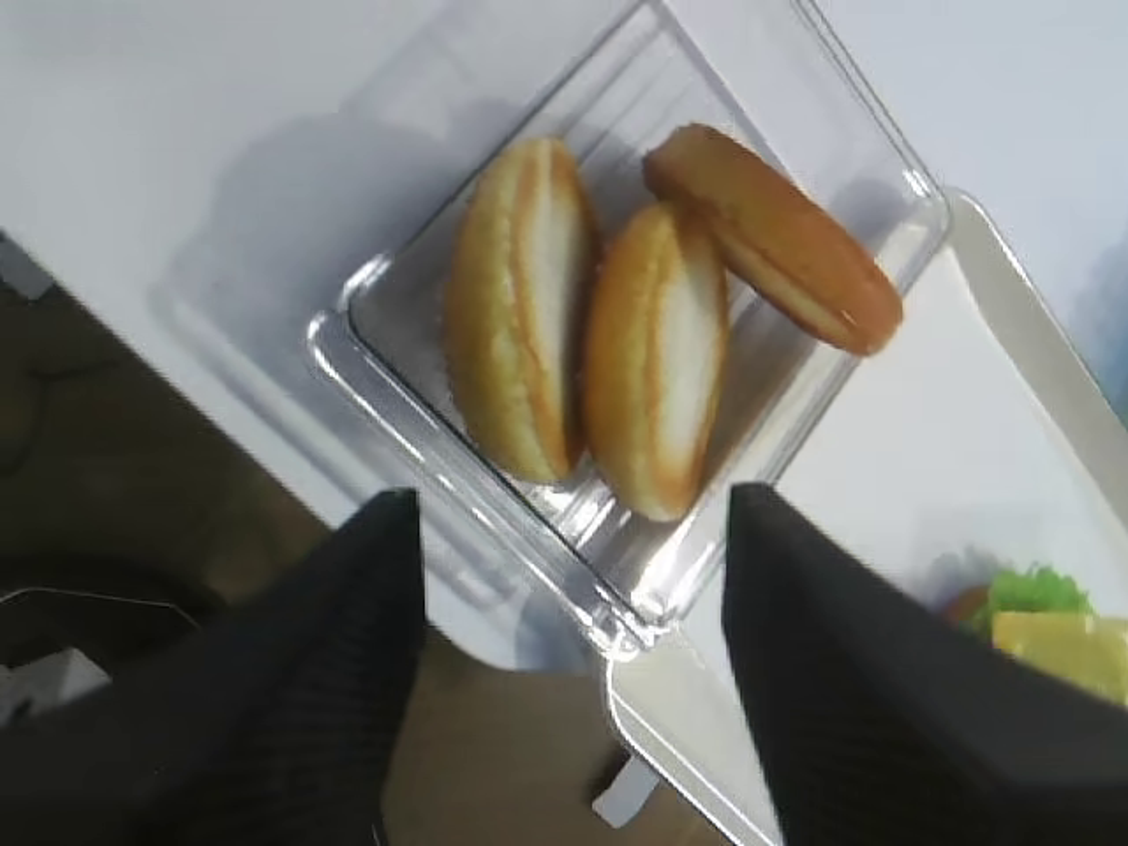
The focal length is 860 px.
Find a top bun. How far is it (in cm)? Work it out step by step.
Pixel: (774, 233)
Opposite edges: (664, 142), (890, 337)
Size in pixels = sqrt((890 - 664)^2 + (337 - 142)^2) = 298 px
Actual size ≈ 8.8 cm
Distance = focal length * actual size / size in pixels = 860 * 8.8 / 298 = 25.4 cm
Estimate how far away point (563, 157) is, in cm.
23.9
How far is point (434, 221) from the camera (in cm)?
27.8
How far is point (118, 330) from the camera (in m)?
0.236
